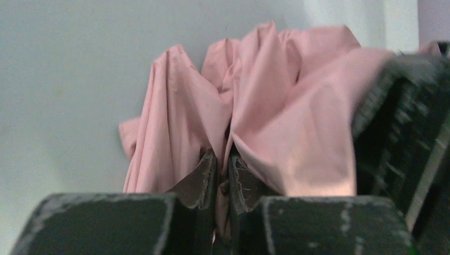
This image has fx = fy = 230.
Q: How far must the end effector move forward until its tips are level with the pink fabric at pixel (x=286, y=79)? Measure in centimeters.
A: 3.2
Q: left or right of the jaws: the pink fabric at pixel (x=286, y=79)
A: right
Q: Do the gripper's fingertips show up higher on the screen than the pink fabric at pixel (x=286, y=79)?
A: no
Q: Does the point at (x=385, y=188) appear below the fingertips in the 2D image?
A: yes
